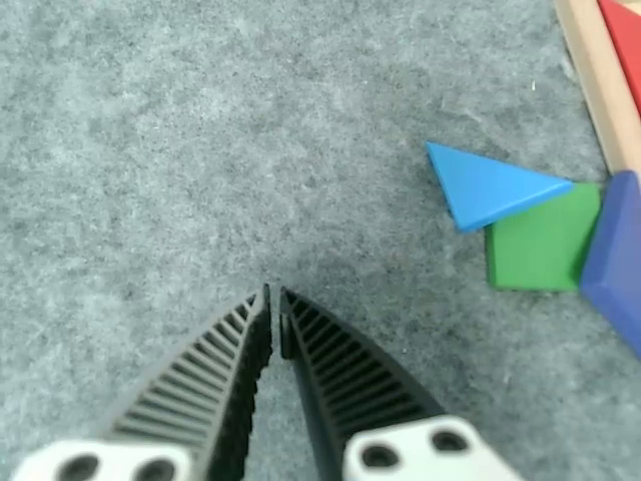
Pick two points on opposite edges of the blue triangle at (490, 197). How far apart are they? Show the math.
Real span ~ 2.0 cm
Opposite edges: (483, 225), (500, 162)
Span in pixels = sqrt((500 - 483)**2 + (225 - 162)**2) = 65 px
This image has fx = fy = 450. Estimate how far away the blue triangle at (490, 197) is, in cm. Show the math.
Distance from the camera = focal length * real span / span in pixels = 450 * 2.0 / 65 = 13.8 cm
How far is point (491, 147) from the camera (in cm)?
15.3
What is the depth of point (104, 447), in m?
0.071
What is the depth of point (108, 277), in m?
0.144
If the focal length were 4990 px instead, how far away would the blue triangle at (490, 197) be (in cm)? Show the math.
Distance from the camera = focal length * real span / span in pixels = 4990 * 2.0 / 65 = 153.5 cm
